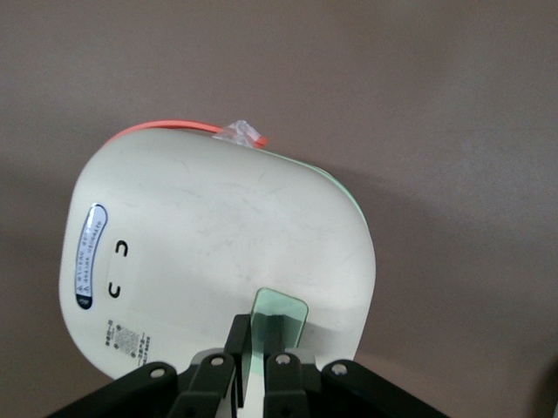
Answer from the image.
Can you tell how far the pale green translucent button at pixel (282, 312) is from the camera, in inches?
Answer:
6.1 in
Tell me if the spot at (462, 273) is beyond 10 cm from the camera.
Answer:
Yes
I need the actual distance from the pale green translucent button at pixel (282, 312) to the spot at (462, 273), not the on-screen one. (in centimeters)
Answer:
26.0 cm
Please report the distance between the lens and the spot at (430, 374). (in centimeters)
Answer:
35.7 cm
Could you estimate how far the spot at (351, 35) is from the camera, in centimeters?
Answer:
32.5 cm
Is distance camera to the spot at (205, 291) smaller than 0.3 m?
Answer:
Yes
